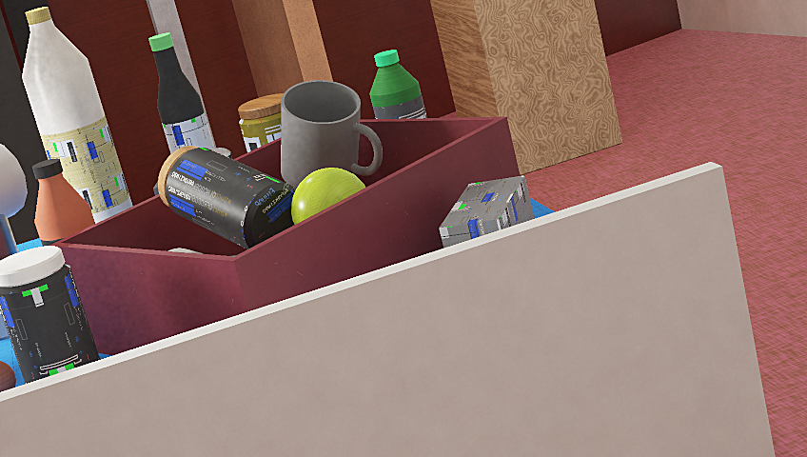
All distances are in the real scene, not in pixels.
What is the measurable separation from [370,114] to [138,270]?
10.914ft

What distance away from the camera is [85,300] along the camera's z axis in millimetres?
1531

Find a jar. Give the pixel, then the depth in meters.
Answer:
(44, 313), 1.368 meters

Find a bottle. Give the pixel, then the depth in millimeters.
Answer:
[72,117], 1930 millimeters

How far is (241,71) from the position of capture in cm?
451.5

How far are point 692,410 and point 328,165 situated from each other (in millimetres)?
558

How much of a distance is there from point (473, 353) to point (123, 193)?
919 mm

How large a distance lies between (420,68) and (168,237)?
10.554 ft

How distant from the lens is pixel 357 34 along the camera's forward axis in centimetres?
467.4

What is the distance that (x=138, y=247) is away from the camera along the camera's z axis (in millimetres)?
1609

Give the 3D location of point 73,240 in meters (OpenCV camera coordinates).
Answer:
(-0.343, 0.012, 1.550)

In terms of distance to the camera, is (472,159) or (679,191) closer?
(679,191)

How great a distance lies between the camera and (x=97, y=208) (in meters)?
1.965

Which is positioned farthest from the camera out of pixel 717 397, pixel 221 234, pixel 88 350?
pixel 221 234

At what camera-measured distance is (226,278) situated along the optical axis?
1.348m

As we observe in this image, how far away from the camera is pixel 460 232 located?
4.620 ft

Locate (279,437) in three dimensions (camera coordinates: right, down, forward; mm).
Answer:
(-97, 163, 1161)

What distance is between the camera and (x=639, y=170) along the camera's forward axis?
148.88 inches

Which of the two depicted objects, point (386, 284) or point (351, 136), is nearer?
point (386, 284)
